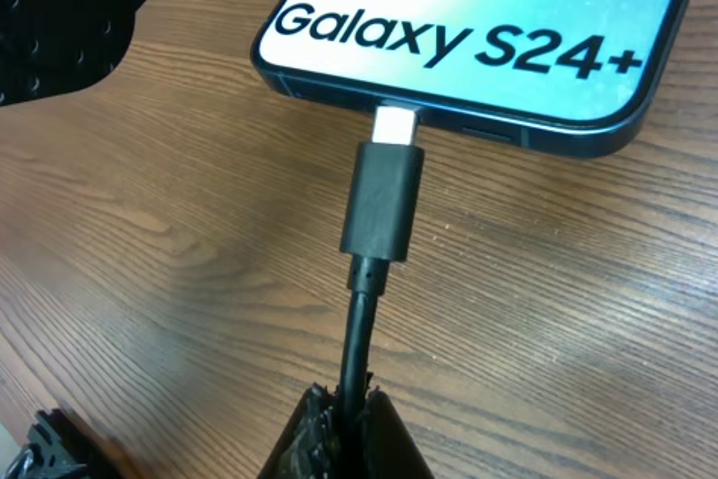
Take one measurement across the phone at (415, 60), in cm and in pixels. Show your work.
Physical size ≈ 7.2 cm
Edge pixels: (253, 60), (664, 60)
Size in the image = 664 − 253 = 411 px
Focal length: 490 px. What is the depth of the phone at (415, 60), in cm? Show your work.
Depth = focal length × physical size ÷ size in the image = 490 × 7.2 ÷ 411 = 8.6 cm
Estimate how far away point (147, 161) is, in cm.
47.1
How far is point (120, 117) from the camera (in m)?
0.51
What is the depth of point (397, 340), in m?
0.31
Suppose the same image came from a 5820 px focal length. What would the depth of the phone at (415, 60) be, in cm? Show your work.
Depth = focal length × physical size ÷ size in the image = 5820 × 7.2 ÷ 411 = 102.0 cm
